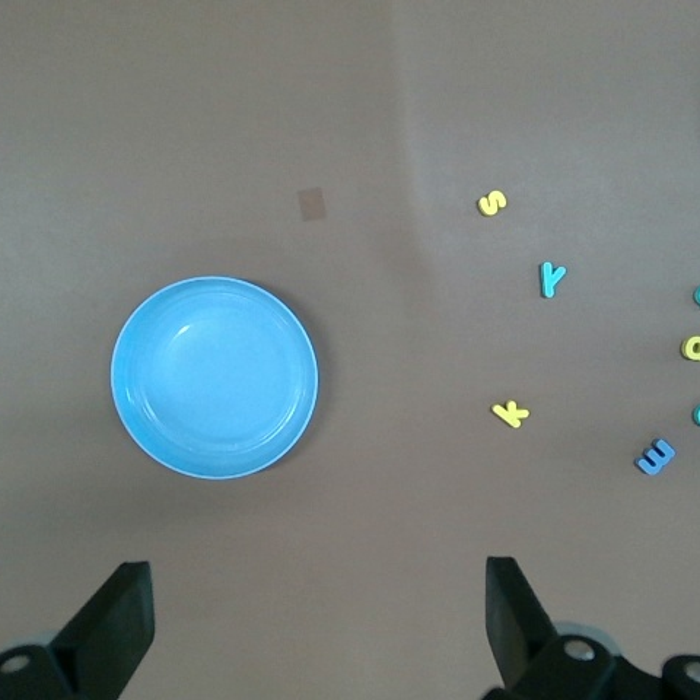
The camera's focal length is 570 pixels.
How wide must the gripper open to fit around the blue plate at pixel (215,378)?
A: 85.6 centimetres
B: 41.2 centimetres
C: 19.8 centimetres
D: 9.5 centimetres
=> C
